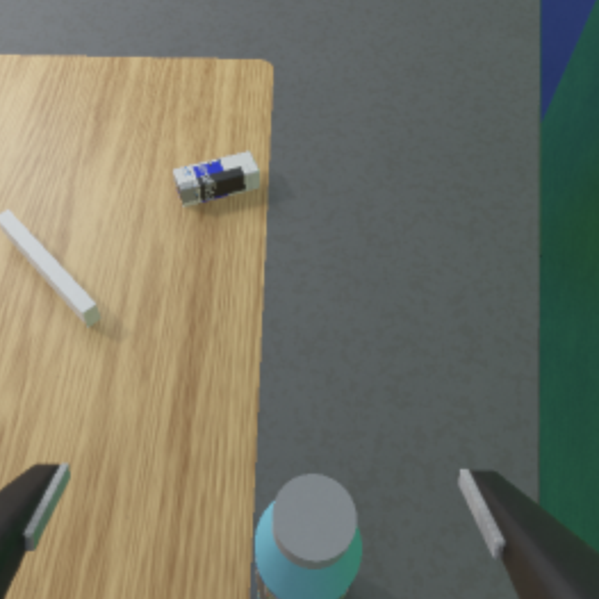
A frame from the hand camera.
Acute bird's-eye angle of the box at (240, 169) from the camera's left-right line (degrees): 21°
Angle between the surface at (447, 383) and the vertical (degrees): 90°
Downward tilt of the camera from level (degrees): 56°
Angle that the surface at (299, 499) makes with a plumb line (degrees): 90°
